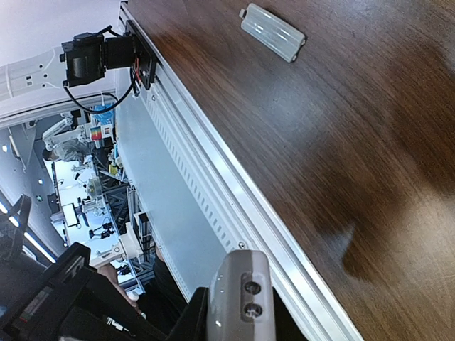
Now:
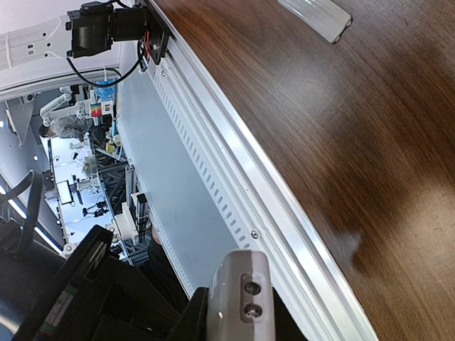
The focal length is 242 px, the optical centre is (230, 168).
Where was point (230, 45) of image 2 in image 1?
[207, 70]
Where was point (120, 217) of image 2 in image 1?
[125, 237]
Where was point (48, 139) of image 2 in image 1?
[52, 162]
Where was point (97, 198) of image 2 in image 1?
[103, 220]
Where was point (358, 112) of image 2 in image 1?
[318, 125]
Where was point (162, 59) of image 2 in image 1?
[152, 84]
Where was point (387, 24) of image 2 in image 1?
[337, 38]
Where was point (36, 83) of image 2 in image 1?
[37, 110]
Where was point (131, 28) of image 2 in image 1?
[121, 56]
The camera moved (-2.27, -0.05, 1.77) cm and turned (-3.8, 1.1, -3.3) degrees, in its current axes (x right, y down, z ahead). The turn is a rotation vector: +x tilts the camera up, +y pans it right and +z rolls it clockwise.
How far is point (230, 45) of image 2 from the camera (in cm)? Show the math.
Match in image 1: (207, 70)
Lens distortion: too large to triangulate
Estimated depth ≈ 21.8 cm
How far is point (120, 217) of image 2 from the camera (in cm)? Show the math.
Match in image 1: (125, 237)
Lens distortion: too large to triangulate
Estimated depth ≈ 89.5 cm
